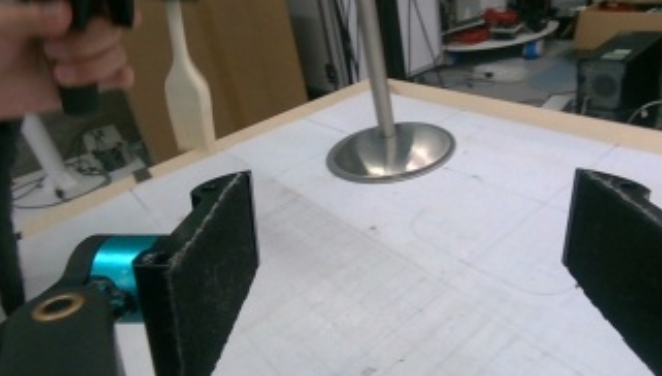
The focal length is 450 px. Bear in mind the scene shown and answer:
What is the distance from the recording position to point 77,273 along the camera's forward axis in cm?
7.5

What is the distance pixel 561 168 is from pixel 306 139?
1.043 ft

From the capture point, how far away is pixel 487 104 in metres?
0.582

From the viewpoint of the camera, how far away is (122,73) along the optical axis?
32.7 centimetres

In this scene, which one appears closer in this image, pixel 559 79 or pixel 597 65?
pixel 597 65

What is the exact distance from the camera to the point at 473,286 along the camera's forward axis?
0.306 meters

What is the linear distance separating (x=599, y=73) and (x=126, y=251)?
71.83 inches

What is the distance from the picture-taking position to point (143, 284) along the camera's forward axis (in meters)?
0.066

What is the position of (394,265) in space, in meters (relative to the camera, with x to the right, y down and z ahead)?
(0.049, 0.059, 0.342)

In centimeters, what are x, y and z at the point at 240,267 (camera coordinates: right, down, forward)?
(-1.8, 1.6, 9.2)

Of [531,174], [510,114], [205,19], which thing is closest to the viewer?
[531,174]

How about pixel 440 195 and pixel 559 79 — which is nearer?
pixel 440 195

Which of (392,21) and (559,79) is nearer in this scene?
(392,21)

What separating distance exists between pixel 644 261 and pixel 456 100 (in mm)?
584

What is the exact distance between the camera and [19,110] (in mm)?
320

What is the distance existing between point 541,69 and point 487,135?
8.417 ft

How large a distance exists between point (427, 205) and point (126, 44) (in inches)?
67.32

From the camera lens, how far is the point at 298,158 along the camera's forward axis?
552 millimetres

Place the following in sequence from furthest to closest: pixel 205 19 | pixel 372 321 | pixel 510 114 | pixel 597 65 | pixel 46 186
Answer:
1. pixel 46 186
2. pixel 205 19
3. pixel 597 65
4. pixel 510 114
5. pixel 372 321

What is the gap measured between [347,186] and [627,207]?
0.391 meters

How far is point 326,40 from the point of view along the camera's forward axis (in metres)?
2.409

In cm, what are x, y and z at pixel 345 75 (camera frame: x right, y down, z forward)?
(8.1, -60.9, 242.1)

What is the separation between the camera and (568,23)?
3063 millimetres
